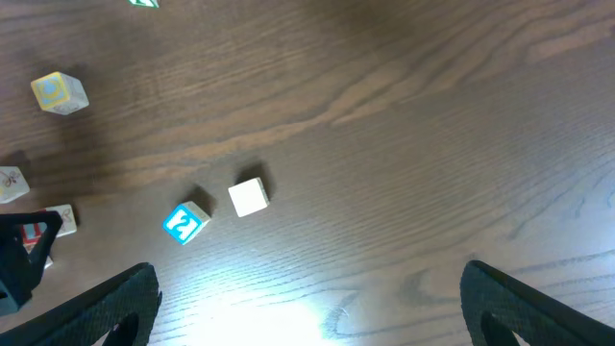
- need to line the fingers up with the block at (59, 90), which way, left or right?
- Confirmed: left.
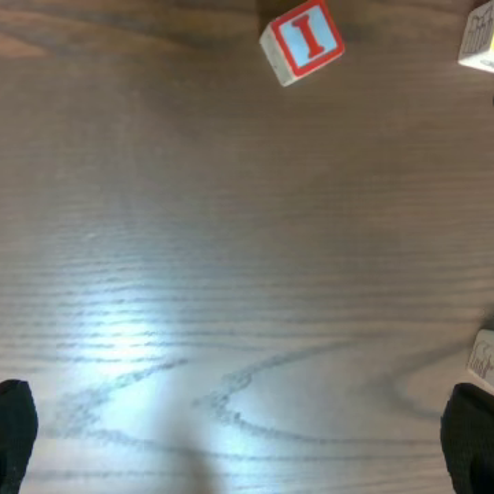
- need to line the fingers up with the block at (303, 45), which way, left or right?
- Confirmed: right.
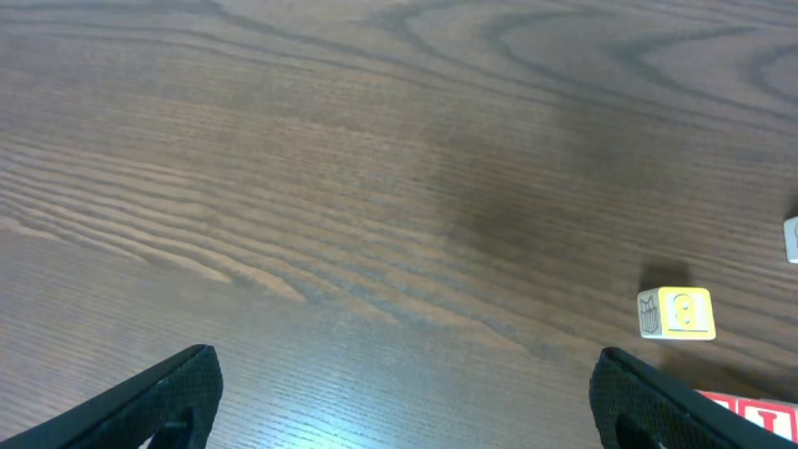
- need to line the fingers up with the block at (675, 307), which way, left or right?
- Confirmed: right.
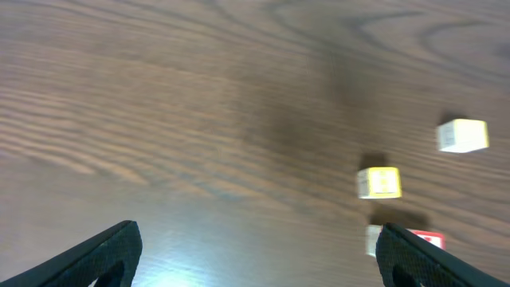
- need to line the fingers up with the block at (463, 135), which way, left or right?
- Confirmed: right.
